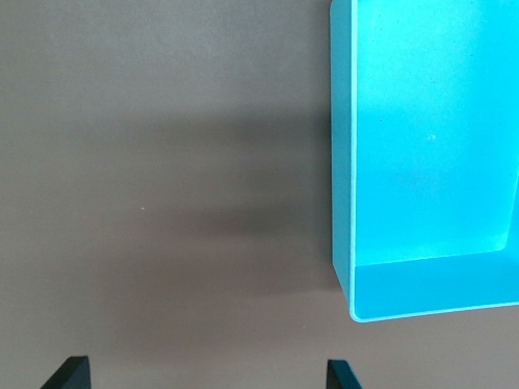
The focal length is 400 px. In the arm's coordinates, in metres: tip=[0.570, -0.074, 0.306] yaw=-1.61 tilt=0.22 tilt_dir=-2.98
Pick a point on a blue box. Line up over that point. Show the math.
Blue box: at (435, 128)
Where the gripper would land: (213, 186)
Error right in the picture ~ 0.248 m
Error up in the picture ~ 0.062 m
Picture right, in the arm's axes = (cos(yaw), sin(yaw)) = (cos(-1.61), sin(-1.61)) = (-0.039, -0.999)
Picture up, in the arm's axes = (-sin(yaw), cos(yaw)) = (0.999, -0.039)
Move = error right * picture right + error up * picture up = 0.248 * (-0.039, -0.999) + 0.062 * (0.999, -0.039) = (0.052, -0.250) m
New position = tip + move = (0.570, -0.074) + (0.052, -0.250) = (0.622, -0.324) m
Length of the move = sqrt(0.052**2 + (-0.250)**2) = 0.255 m
Already lined up (within 0.02 m)? 0.255 >= 0.02, so no
